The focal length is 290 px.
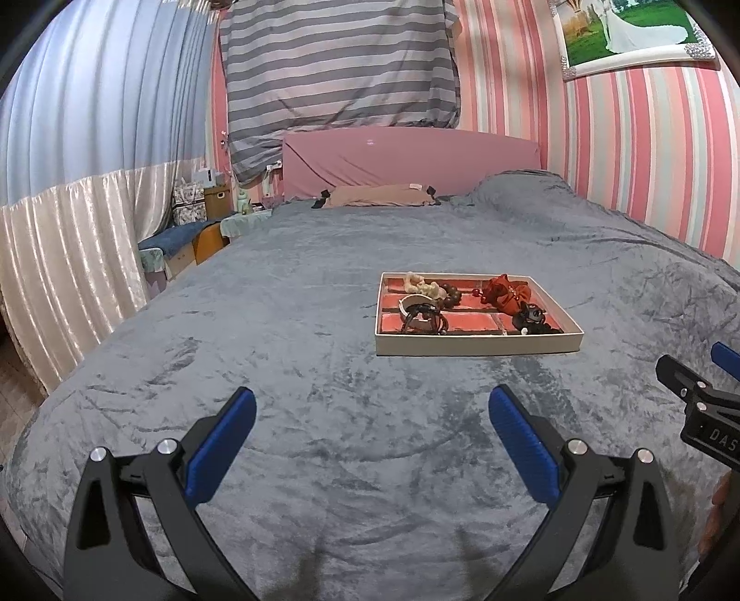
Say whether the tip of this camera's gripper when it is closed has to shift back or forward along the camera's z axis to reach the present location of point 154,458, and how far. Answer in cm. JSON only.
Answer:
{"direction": "back", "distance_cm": 7.5}

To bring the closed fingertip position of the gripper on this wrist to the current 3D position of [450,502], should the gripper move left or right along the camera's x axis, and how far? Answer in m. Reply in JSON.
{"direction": "right", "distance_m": 0.070}

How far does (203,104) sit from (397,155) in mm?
1759

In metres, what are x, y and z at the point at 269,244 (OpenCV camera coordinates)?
(-0.359, -0.207, 0.947)

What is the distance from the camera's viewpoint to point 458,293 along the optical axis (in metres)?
0.54

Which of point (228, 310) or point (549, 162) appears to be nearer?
point (228, 310)

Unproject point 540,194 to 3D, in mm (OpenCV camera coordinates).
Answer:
(1030, -659, 1417)

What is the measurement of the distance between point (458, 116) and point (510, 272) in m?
1.77

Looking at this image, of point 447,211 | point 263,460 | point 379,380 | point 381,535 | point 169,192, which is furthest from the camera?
point 169,192

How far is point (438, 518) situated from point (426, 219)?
1218mm

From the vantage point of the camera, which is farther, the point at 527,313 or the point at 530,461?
the point at 527,313

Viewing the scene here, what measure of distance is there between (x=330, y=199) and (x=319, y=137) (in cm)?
55.7

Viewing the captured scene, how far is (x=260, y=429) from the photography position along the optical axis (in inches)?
10.91

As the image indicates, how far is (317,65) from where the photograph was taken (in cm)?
150.1

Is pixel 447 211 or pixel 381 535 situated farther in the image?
pixel 447 211

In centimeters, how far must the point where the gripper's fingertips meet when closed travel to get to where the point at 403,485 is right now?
16.2

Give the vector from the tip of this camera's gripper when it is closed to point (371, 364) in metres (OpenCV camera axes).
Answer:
(0.000, 0.048, 0.251)

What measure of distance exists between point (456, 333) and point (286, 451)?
12.10 inches

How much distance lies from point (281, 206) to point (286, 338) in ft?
5.03

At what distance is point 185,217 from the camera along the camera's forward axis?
5.679 ft

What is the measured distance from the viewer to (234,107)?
64.79 inches

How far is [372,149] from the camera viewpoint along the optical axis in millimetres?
1846

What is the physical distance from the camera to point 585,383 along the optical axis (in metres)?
0.31

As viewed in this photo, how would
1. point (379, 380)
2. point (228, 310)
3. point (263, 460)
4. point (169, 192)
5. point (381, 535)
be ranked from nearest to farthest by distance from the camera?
point (381, 535), point (263, 460), point (379, 380), point (228, 310), point (169, 192)

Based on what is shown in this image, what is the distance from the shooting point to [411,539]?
169 mm

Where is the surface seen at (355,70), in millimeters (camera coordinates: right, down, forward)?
(-114, -1679, 1539)

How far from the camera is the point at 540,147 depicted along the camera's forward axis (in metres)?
1.76
